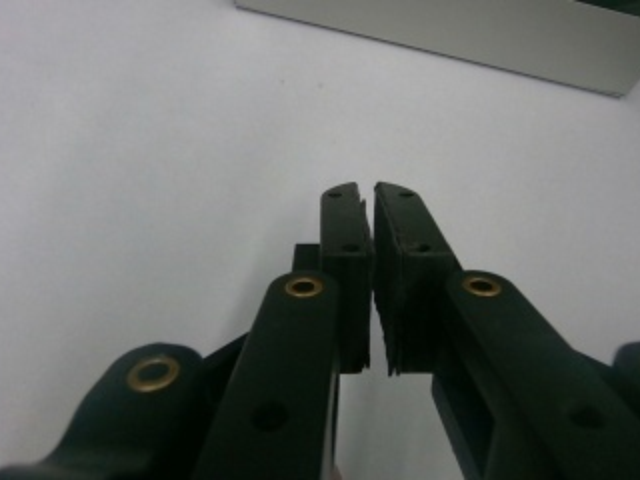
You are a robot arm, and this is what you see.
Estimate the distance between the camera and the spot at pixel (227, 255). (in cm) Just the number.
13
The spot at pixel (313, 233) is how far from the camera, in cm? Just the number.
13
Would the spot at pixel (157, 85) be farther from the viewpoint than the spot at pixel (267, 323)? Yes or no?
Yes.
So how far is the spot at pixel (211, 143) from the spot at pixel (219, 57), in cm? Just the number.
4
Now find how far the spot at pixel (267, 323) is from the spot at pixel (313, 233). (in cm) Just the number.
7
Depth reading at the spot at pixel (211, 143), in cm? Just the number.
14
